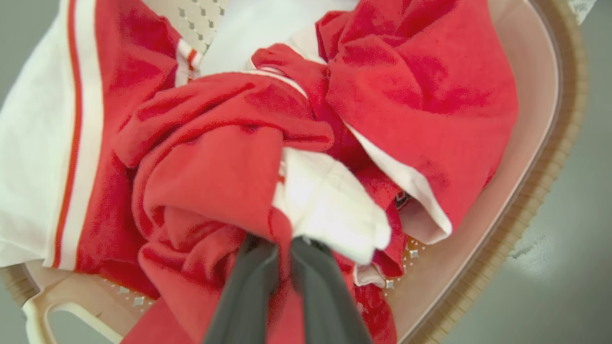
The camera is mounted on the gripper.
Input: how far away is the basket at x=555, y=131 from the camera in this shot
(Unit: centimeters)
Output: It's roughly 15.0 cm from the lens.
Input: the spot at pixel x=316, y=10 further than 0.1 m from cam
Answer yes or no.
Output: Yes
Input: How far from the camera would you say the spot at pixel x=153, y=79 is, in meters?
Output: Its depth is about 0.160 m.
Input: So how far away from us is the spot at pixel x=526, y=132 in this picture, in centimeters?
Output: It's roughly 16.2 cm from the lens.
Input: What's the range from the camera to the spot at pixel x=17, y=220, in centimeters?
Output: It's 14.7 cm away.
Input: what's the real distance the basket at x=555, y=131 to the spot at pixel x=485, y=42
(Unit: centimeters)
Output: Roughly 5.4 cm.
